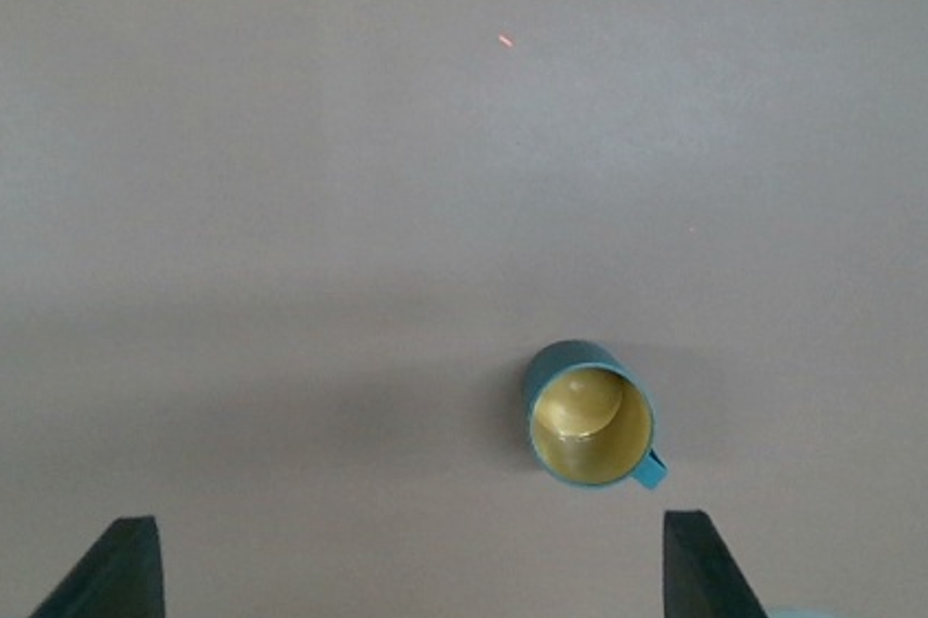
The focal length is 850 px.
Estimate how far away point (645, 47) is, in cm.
61.9
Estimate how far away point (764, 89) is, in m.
0.62
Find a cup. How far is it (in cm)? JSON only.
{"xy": [588, 407], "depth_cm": 62.3}
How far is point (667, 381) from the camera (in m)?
0.63
